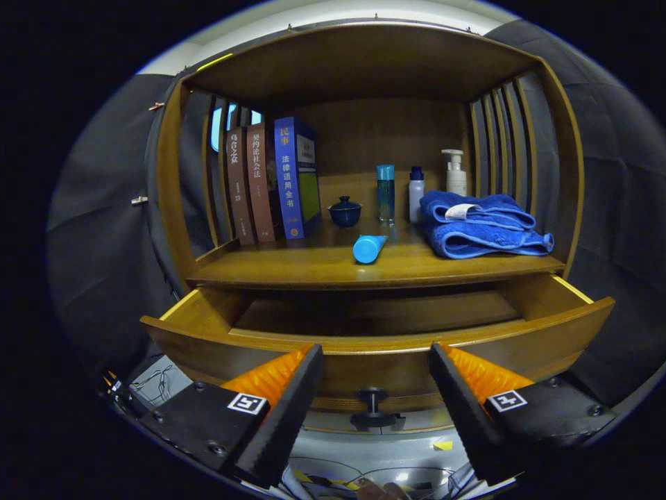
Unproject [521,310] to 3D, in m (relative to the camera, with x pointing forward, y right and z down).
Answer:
(0.257, 0.294, 0.110)

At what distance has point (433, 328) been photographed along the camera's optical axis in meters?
0.287

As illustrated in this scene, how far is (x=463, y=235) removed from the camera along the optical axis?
9.40 inches

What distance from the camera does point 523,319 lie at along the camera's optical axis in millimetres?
247

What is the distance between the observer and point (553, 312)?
0.587 ft

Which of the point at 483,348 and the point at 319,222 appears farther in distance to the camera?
the point at 319,222

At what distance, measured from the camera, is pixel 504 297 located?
1.017ft

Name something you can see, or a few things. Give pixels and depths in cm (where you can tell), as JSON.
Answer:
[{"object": "countertop", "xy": [317, 267], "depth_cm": 29.0}, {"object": "blue tube", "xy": [370, 248], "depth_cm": 27.0}, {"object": "open wooden cabinet", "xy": [373, 63]}, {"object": "folded blue towel", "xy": [481, 231], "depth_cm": 24.0}, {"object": "small dark lidded cup", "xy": [344, 211], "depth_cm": 47.9}, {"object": "pump bottle", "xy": [455, 174], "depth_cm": 40.8}]

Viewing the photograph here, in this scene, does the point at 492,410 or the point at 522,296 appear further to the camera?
the point at 522,296

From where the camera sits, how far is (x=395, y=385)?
141 mm

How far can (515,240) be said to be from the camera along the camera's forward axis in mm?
224

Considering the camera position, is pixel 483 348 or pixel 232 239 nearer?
pixel 483 348

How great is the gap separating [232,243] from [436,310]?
40.4cm

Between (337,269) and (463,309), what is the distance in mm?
219

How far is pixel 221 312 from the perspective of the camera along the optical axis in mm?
336

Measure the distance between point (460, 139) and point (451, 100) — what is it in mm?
137

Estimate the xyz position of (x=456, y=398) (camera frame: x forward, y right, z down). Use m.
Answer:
(0.071, 0.053, 0.080)

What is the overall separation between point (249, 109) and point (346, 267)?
533 millimetres
